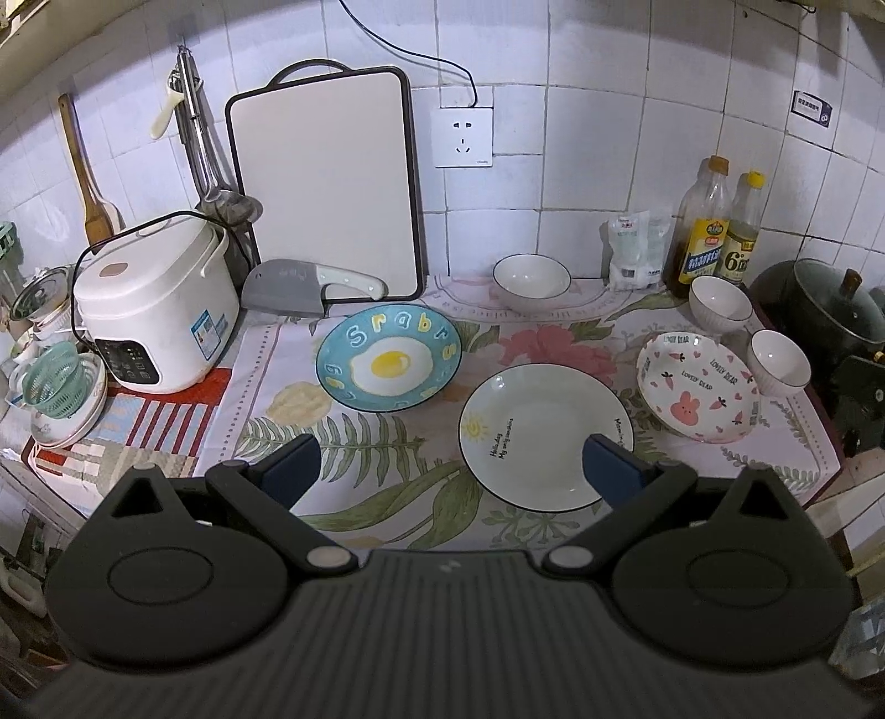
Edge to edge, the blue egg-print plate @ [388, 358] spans 0.195 metres.
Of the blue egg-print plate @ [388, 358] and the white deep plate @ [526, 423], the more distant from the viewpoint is the blue egg-print plate.
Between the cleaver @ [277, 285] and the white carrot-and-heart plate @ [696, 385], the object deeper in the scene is the cleaver.
